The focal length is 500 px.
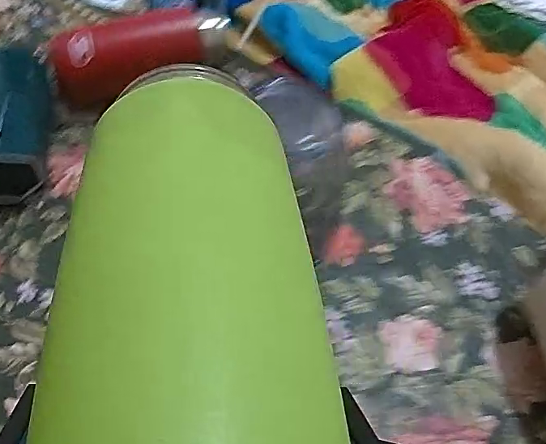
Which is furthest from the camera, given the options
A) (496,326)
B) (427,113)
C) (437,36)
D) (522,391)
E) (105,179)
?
(437,36)

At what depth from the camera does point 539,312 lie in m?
0.23

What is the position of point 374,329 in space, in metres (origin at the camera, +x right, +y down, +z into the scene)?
(0.054, 0.054, 0.254)

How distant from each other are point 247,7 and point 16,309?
0.47 meters

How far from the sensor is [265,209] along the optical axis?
0.335 feet

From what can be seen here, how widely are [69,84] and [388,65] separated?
1.126ft

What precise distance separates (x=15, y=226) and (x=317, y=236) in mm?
177

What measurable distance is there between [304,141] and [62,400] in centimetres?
16.6

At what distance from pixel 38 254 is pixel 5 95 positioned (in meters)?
0.10

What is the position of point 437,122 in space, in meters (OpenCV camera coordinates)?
(0.167, -0.101, 0.482)

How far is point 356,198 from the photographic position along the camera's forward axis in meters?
0.30

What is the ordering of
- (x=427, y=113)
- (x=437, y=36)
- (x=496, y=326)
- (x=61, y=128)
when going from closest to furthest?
(x=496, y=326) < (x=61, y=128) < (x=427, y=113) < (x=437, y=36)

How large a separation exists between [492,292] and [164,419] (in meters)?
0.25

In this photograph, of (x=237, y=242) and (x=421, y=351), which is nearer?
(x=237, y=242)

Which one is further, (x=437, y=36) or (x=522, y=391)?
(x=437, y=36)

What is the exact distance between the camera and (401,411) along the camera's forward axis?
228 millimetres

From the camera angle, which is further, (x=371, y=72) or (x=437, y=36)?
(x=437, y=36)

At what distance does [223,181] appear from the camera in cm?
10.3

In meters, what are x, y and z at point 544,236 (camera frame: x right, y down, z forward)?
(0.187, 0.006, 0.306)

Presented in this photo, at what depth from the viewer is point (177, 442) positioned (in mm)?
65

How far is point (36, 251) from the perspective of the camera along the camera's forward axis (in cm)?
26.3

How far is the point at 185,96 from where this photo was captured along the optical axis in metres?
0.13

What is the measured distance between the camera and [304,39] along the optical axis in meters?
0.56
